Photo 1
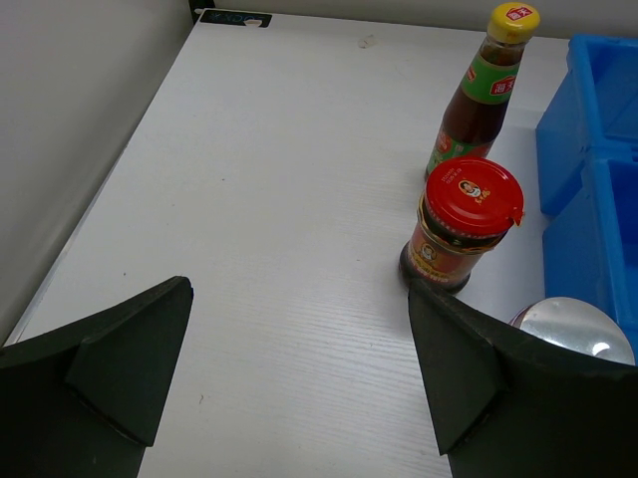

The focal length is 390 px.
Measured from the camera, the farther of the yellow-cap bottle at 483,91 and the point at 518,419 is the yellow-cap bottle at 483,91.
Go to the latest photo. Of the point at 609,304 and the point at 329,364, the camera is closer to the point at 609,304.
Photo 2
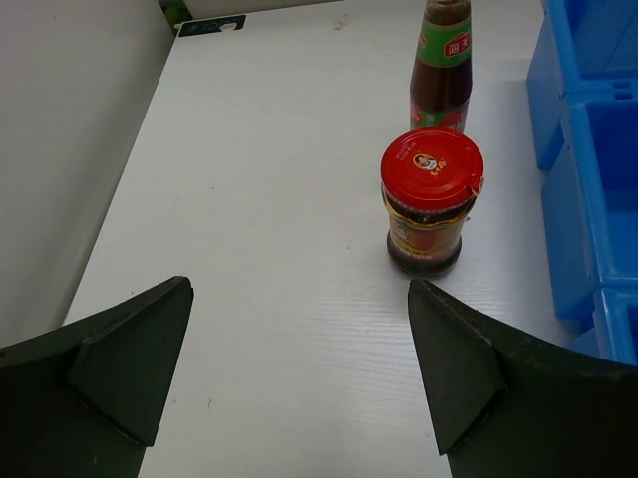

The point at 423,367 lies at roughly 12.7 cm from the camera.
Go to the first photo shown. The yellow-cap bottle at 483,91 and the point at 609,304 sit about 18.3 cm from each other.
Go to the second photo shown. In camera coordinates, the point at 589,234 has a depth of 24.1 cm.
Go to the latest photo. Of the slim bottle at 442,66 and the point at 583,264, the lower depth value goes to the point at 583,264.
